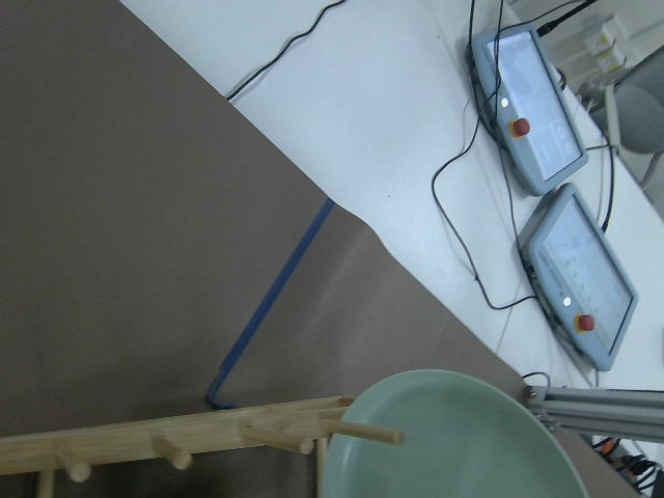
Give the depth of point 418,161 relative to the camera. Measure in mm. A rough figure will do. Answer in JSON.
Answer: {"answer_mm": 727}
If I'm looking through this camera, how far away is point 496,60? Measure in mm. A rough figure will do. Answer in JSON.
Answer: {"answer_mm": 823}
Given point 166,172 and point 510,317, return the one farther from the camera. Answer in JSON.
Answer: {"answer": "point 510,317"}
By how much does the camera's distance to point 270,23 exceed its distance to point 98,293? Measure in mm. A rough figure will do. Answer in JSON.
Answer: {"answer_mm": 249}
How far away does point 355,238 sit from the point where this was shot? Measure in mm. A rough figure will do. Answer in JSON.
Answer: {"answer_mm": 508}
